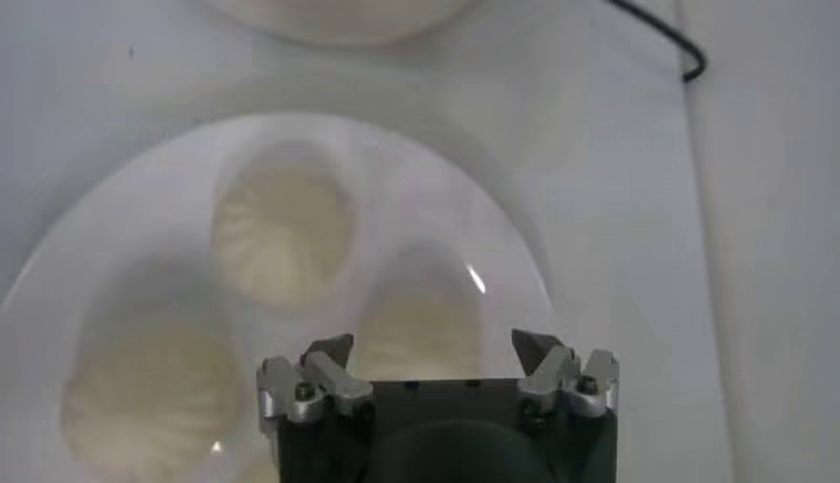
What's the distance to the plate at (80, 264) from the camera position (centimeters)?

Approximately 23.0 cm

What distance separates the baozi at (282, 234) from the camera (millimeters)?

Approximately 271 mm

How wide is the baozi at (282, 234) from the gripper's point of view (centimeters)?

Approximately 8.4 cm

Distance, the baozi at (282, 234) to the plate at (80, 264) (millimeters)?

Approximately 106 mm

